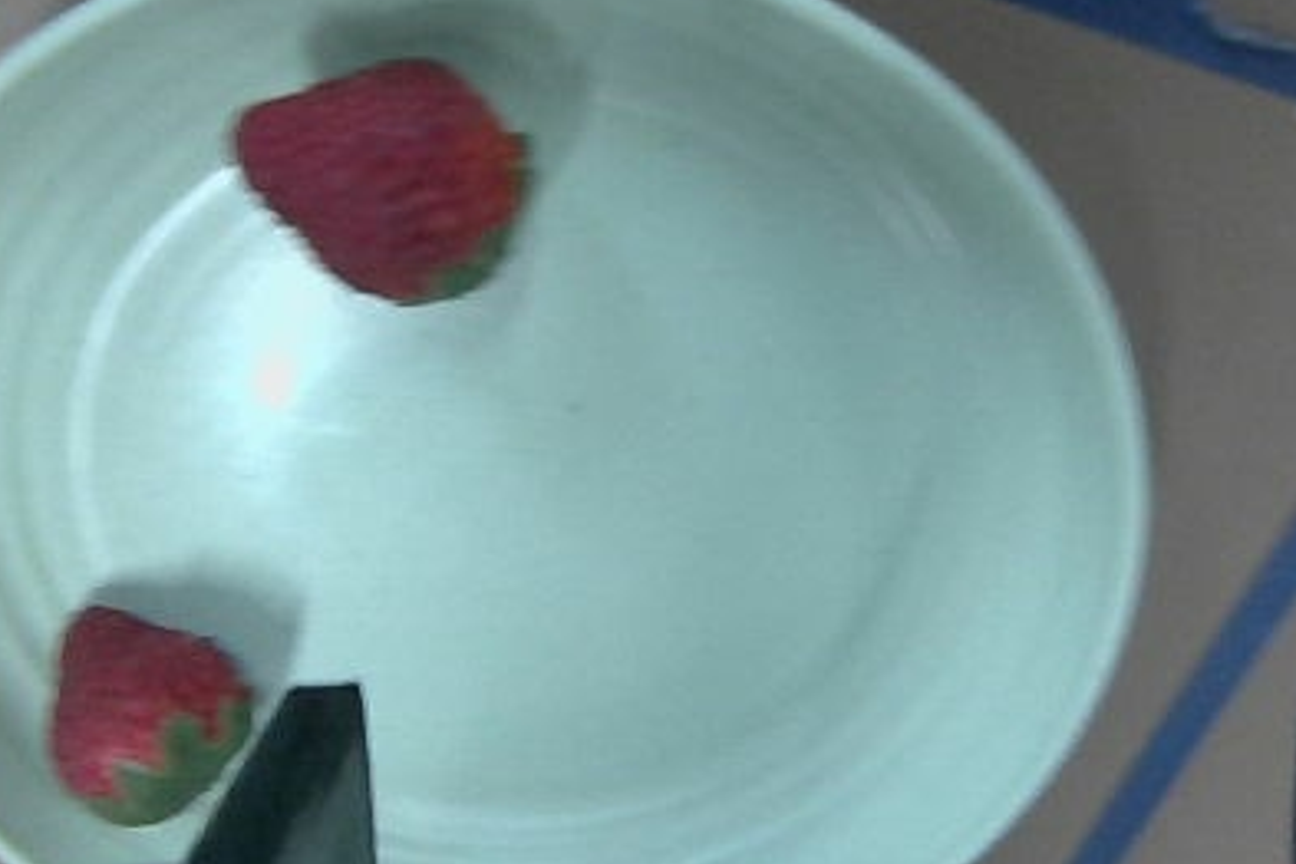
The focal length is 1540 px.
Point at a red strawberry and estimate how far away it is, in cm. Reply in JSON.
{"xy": [387, 163], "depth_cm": 21.3}
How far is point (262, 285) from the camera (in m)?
0.23
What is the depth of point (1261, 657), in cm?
29.4
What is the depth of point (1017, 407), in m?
0.26
